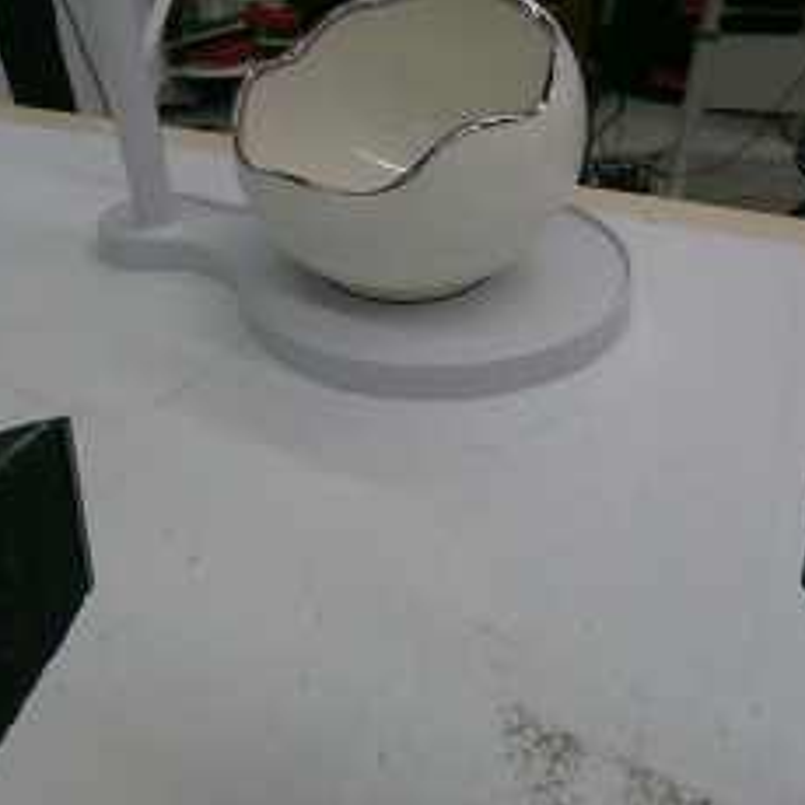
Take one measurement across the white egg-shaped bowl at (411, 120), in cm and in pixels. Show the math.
Real span ≈ 12.6 cm
Edge pixels: (236, 148), (582, 148)
Span in pixels = 582 − 236 = 346 px
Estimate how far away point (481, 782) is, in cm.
16.6
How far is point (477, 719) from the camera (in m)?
0.177
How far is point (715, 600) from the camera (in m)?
0.200
